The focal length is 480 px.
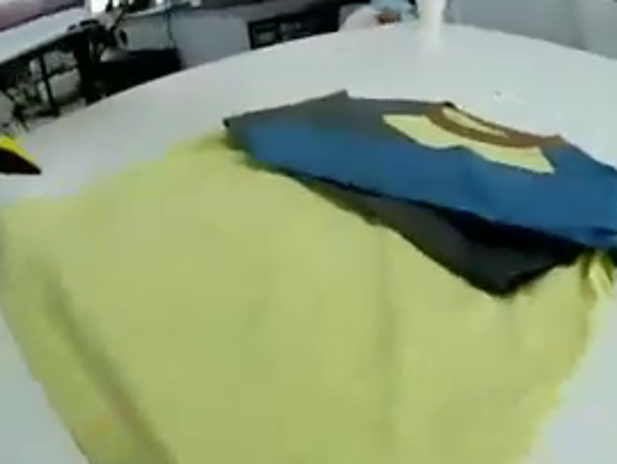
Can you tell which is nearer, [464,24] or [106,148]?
[106,148]

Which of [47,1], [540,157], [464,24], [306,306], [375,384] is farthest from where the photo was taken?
[464,24]

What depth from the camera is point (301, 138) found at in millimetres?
389

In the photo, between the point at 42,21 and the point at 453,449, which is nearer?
the point at 453,449

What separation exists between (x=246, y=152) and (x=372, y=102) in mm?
170

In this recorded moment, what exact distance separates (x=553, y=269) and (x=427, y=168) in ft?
0.41

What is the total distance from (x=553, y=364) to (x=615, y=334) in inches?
1.91

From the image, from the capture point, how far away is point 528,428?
0.16 metres

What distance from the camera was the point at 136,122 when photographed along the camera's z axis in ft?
1.74

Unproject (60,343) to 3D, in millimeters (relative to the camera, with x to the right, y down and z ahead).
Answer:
(-123, 52, 214)

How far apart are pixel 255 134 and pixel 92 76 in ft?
2.27

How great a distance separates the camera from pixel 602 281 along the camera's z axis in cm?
22.2

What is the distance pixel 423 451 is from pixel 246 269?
0.449ft

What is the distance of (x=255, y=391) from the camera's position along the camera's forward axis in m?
0.18

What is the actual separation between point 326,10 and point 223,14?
54.0cm

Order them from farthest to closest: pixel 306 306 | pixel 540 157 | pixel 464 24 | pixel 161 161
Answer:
pixel 464 24 > pixel 161 161 > pixel 540 157 > pixel 306 306

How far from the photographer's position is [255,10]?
7.054ft

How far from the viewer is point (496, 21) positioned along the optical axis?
1169mm

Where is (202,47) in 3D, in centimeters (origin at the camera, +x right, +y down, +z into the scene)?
(-52.2, -98.9, 238.2)

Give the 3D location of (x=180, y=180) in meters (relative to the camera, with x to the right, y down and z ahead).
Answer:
(-0.097, -0.042, 0.364)

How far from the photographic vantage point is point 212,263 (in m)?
0.26

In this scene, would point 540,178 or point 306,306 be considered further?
point 540,178

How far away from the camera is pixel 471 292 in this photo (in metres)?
0.23
